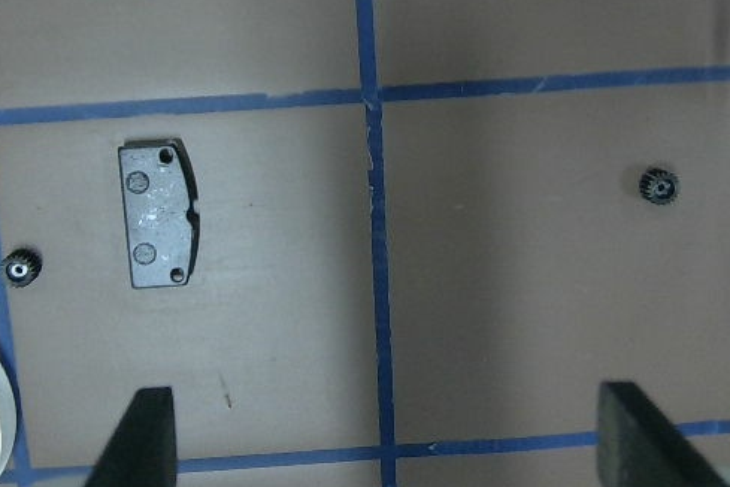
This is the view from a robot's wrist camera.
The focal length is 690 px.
Compute the lateral displacement of the small black bearing gear seen at column 657, row 184 from the center of the fingertips. Report lengths in cm.
Answer:
18.9 centimeters to the right
The small black bearing gear seen at column 657, row 184 — how far ahead of the fingertips along the approach axis, in cm?
Answer:
About 27.2 centimeters
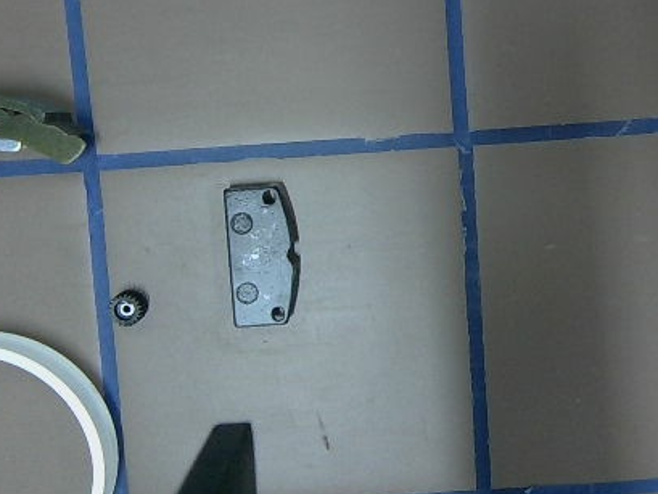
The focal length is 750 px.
Compute the lateral displacement of the small black bearing gear from the center of the fingertips. Report lengths in cm.
Answer:
20.0 centimeters to the left
The small black bearing gear — how far ahead of the fingertips along the approach axis, in cm?
Answer:
About 31.3 centimeters
